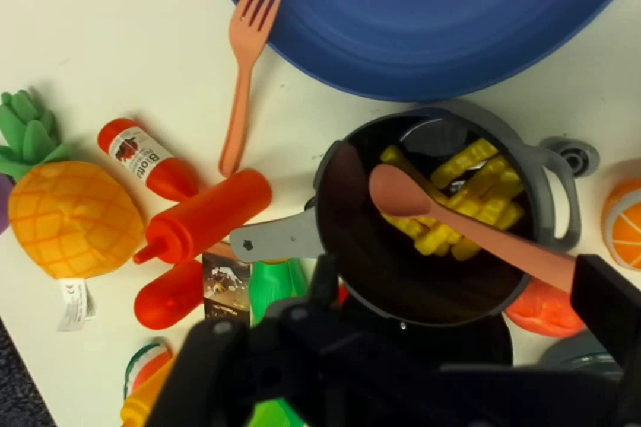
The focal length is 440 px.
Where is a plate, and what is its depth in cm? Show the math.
Location: (408, 51)
Edge pixels: (276, 50), (553, 50)
Size in pixels = 553 - 276 = 277 px
Real size ~ 15.2 cm
Distance = focal length * real size / size in pixels = 440 * 15.2 / 277 = 24.1 cm
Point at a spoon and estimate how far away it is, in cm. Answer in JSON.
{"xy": [400, 199], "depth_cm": 27.3}
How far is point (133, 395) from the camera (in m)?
0.350
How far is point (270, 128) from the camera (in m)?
0.319
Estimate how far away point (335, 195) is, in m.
0.249
